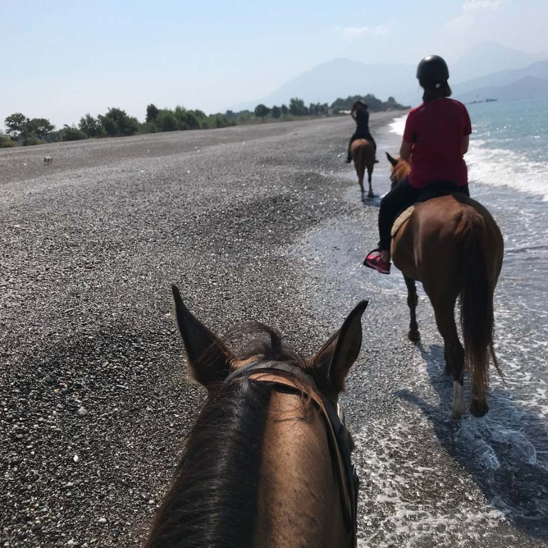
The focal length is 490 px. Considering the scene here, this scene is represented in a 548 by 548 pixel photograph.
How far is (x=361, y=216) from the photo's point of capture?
1219cm

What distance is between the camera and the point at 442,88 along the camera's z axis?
5.25 meters

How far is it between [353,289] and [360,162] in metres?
7.82

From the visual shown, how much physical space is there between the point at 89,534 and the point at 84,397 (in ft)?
5.27

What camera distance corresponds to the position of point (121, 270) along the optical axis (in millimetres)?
8008

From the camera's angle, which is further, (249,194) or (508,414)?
(249,194)

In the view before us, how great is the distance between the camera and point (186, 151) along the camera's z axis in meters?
25.3

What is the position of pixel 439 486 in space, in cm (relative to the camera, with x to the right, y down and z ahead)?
(133, 171, 394)

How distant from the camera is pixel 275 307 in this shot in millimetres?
7039

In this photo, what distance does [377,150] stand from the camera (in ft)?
83.6

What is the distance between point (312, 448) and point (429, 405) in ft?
12.7

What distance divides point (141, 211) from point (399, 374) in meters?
7.96

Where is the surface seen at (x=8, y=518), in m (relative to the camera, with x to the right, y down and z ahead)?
(-1.91, 1.76, 3.54)

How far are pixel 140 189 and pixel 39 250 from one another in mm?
5665

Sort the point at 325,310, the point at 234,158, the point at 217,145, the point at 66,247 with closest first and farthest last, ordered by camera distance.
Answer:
the point at 325,310 → the point at 66,247 → the point at 234,158 → the point at 217,145

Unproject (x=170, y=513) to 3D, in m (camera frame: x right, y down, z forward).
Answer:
(-0.26, 0.60, 1.24)

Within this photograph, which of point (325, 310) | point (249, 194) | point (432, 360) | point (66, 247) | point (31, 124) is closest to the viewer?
point (432, 360)

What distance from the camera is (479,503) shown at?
3.76m

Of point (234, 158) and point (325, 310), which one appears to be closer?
point (325, 310)

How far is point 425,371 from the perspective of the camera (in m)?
5.54

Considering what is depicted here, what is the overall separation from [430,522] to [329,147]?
24.1m

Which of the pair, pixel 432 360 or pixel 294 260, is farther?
pixel 294 260

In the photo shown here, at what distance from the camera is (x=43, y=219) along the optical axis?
10430 mm
